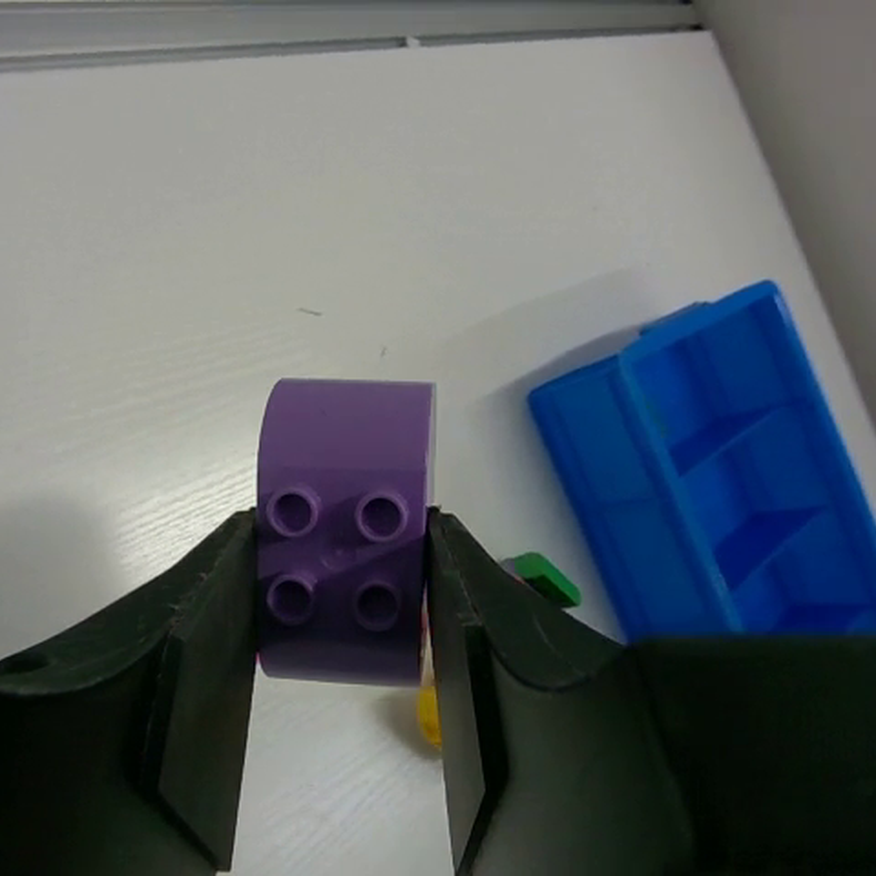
**Question:** If the robot picked up the blue tray at 699,455 and carried it to the purple lego at 345,446, would that object end up farther from the camera or closer to it than where it started?
**Answer:** closer

**Question:** Does the purple lego at 345,446 have a width below 2cm?
**Answer:** no

**Question:** In the picture, would the purple lego at 345,446 be moved right or left to get to the blue tray at 699,455?
**Answer:** right

